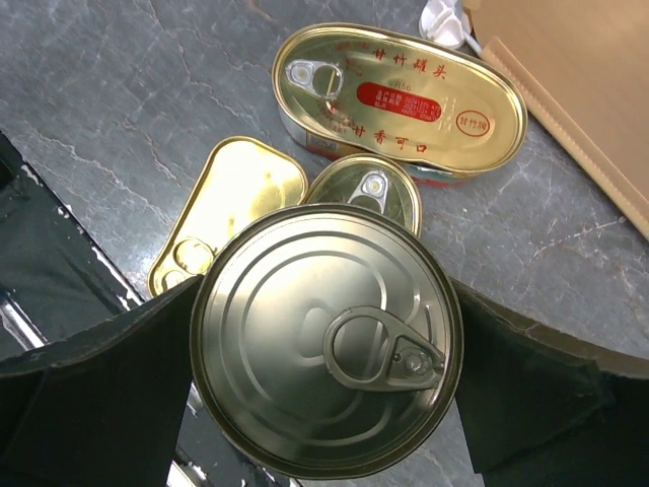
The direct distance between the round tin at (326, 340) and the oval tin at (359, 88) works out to 0.167 meters.
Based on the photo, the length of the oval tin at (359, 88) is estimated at 0.146 meters.
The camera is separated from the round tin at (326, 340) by 0.106 meters.
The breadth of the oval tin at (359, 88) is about 0.070 meters.
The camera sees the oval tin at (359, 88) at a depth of 0.225 meters.
